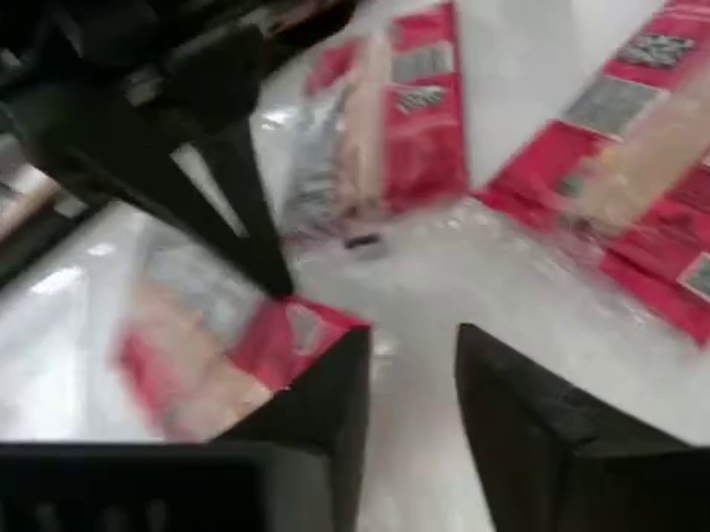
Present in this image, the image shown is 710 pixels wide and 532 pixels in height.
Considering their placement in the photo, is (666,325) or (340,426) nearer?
(340,426)

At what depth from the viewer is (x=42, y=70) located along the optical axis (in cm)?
13.2

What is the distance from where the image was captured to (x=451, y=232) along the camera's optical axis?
0.21 metres

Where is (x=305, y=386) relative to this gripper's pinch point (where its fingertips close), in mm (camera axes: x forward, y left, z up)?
(-34, 22, 1)

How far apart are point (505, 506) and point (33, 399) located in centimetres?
32.4

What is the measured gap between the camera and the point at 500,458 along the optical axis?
0.255ft

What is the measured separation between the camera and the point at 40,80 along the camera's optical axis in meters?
0.13

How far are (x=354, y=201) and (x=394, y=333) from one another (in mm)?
75

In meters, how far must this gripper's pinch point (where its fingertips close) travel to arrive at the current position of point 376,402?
0.08

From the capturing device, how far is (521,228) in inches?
7.51

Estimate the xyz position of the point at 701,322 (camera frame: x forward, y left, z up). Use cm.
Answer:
(13.7, -10.3, -1.7)

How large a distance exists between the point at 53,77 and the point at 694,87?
0.686 ft

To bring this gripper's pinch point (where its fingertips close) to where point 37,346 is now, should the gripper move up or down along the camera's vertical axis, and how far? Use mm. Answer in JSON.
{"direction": "down", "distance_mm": 36}

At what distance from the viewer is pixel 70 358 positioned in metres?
0.31

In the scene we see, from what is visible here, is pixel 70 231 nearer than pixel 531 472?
No

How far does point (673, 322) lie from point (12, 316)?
0.43 metres

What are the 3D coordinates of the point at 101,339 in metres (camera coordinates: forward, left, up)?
(0.301, 0.157, -0.046)

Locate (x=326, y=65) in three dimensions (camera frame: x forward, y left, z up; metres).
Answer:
(0.326, 0.019, 0.136)

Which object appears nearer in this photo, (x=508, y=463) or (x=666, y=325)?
(x=508, y=463)

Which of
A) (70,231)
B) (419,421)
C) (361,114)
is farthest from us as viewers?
(70,231)

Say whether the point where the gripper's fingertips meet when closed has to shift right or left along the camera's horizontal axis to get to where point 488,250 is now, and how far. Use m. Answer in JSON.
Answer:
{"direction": "right", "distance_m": 0.041}

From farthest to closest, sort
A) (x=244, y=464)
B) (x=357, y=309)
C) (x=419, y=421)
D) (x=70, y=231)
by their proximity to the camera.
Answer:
(x=70, y=231) → (x=357, y=309) → (x=419, y=421) → (x=244, y=464)

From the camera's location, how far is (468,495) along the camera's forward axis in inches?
5.96

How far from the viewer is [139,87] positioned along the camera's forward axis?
0.471 ft

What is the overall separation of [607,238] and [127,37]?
6.37 inches

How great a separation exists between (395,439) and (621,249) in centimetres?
10.3

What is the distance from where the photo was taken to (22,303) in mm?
381
